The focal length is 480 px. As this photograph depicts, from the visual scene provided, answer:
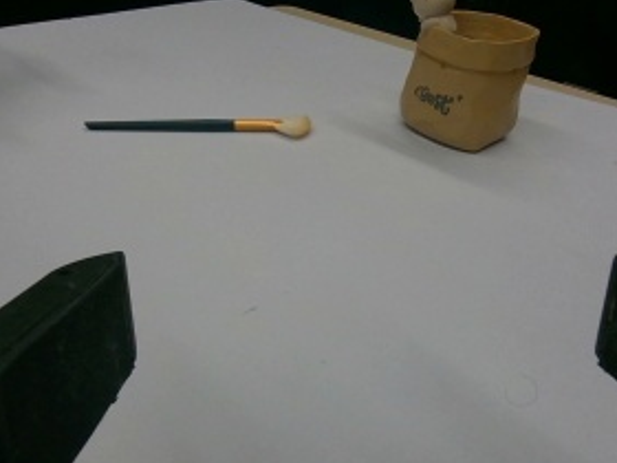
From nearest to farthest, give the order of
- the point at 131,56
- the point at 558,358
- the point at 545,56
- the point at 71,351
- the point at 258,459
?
the point at 71,351
the point at 258,459
the point at 558,358
the point at 131,56
the point at 545,56

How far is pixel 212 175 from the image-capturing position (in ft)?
1.007

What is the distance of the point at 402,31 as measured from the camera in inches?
64.93

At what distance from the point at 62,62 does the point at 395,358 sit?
440 millimetres

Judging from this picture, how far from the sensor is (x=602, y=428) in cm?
16.9

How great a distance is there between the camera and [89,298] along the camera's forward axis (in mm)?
74

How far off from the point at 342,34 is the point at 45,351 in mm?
575

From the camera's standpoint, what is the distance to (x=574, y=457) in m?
0.161

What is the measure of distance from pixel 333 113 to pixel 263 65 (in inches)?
5.18

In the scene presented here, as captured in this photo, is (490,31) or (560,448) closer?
(560,448)

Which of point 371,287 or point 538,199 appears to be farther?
point 538,199

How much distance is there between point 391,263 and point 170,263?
0.110m

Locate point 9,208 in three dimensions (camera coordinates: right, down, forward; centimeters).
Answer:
(-16.7, -1.3, 27.2)

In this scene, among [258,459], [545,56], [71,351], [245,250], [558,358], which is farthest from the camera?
[545,56]

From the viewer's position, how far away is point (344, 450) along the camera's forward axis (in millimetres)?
162

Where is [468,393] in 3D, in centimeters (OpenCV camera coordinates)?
(6.1, 6.2, 18.0)

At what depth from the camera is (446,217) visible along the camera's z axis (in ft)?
0.903

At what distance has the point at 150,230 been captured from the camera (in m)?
0.259

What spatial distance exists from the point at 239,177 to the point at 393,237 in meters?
0.107

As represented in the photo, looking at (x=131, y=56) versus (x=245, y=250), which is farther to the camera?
(x=131, y=56)

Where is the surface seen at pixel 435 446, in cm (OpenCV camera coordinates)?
(4.4, 7.5, 16.4)

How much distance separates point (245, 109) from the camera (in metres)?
0.391

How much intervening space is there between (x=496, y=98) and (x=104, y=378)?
0.304 metres
